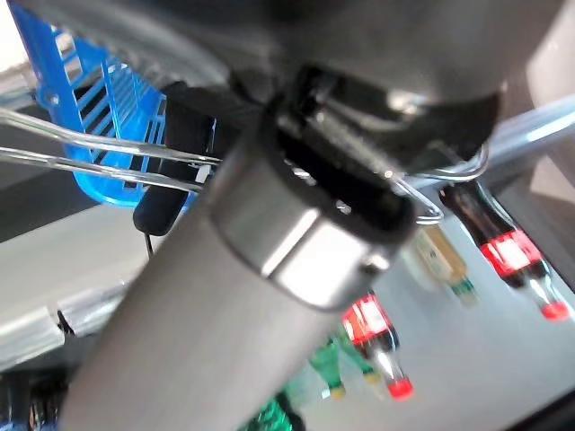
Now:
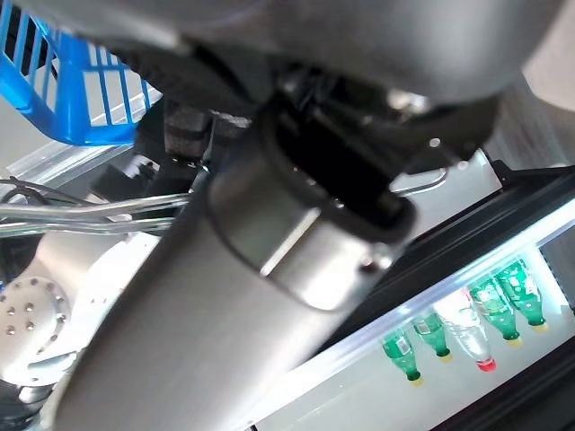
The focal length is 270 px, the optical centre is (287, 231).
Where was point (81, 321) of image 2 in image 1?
out of view
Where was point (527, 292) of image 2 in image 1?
out of view
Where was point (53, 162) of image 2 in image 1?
[106, 302]
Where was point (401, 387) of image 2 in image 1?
out of view
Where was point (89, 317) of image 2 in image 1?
out of view
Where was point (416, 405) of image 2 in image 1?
out of view
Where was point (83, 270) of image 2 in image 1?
out of view
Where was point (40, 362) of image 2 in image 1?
out of view
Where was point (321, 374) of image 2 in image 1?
out of view
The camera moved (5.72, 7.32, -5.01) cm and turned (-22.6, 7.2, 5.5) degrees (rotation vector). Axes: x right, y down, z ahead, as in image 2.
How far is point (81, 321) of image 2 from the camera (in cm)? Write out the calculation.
Match in image 1: out of view, so can't triangulate
Depth ≈ 16.4 cm
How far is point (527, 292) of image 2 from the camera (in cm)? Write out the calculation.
Match in image 1: out of view, so can't triangulate
Depth ≈ 47.1 cm
